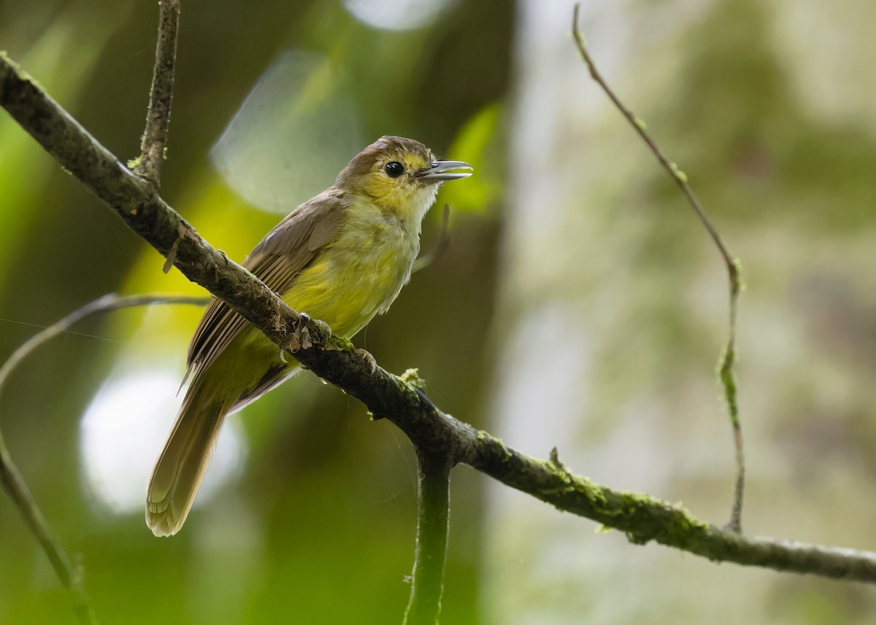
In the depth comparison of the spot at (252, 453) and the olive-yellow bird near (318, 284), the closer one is the spot at (252, 453).
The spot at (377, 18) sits 35.4 cm from the camera.
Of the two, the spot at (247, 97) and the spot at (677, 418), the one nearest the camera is the spot at (247, 97).
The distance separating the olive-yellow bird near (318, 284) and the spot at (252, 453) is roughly 8.6 cm.
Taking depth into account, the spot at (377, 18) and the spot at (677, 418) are 20.1 cm apart.
